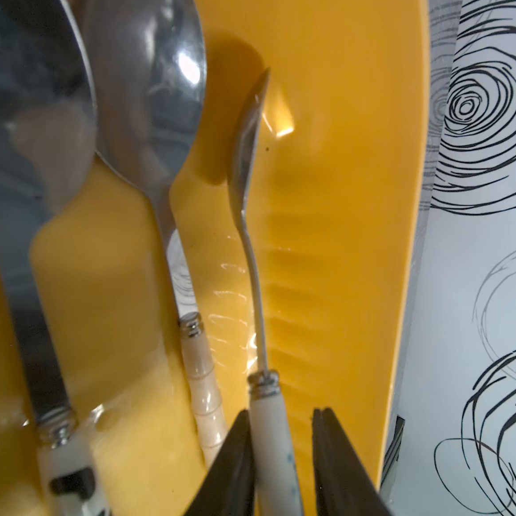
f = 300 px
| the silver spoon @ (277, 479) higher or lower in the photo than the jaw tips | Lower. |
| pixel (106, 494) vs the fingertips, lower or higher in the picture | Lower. |
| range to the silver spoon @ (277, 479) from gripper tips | 0.9 inches. |
